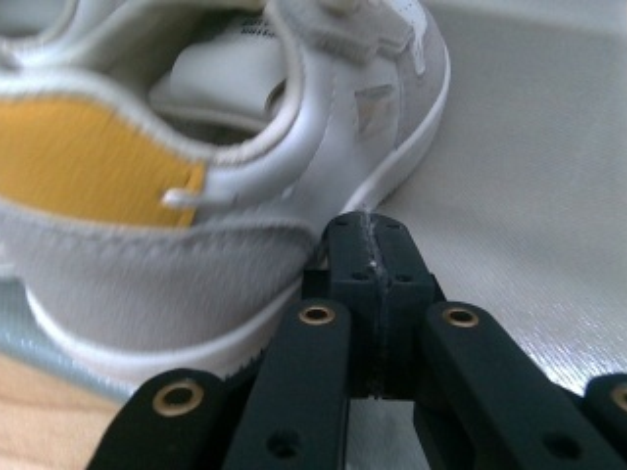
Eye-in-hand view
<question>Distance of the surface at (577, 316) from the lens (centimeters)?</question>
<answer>11.3 centimeters</answer>
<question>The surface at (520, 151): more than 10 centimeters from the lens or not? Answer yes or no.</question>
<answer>yes</answer>
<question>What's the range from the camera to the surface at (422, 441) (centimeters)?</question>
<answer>7.5 centimeters</answer>
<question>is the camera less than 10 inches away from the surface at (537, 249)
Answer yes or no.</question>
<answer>yes</answer>
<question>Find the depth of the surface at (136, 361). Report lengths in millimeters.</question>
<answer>73 millimeters</answer>
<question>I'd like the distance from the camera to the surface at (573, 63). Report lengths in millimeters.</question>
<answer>170 millimeters</answer>
